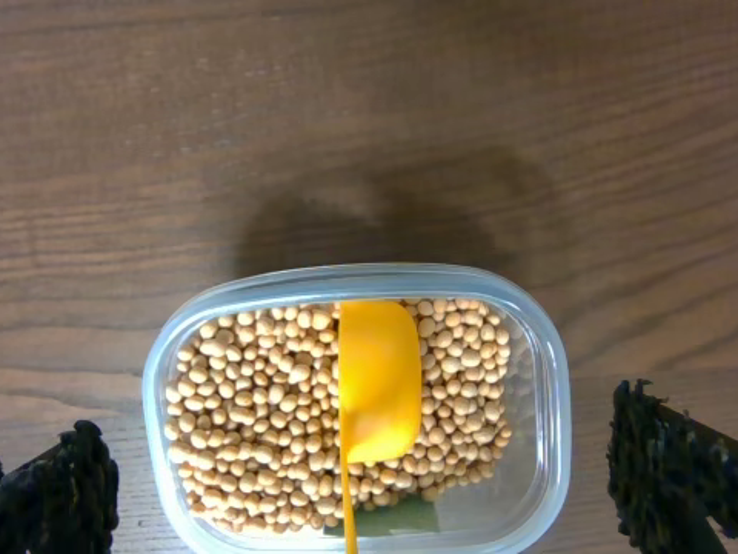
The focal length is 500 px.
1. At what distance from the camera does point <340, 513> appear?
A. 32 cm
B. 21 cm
B.
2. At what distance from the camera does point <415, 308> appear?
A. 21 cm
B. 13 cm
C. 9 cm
A.
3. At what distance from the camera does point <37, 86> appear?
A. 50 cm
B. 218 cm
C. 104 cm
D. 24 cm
D.
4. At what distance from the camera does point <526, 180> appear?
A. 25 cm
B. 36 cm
A.
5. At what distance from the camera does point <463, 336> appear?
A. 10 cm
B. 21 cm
B.
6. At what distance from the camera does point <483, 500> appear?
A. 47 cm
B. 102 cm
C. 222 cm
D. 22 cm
D.
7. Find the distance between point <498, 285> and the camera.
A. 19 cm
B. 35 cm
A.
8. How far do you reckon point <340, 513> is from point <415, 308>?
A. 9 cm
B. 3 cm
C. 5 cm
A.
